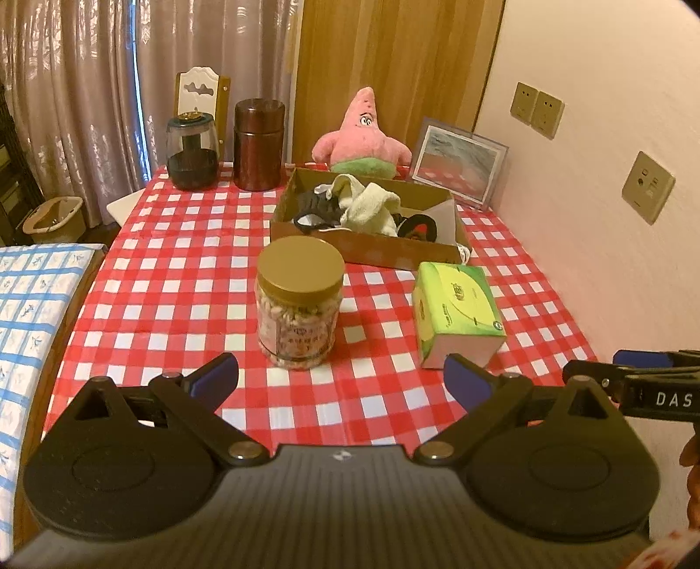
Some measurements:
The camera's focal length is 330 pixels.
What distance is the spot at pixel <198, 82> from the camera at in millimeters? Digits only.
1046

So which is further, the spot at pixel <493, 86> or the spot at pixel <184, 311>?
spot at pixel <493, 86>

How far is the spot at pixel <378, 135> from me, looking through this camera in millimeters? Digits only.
685

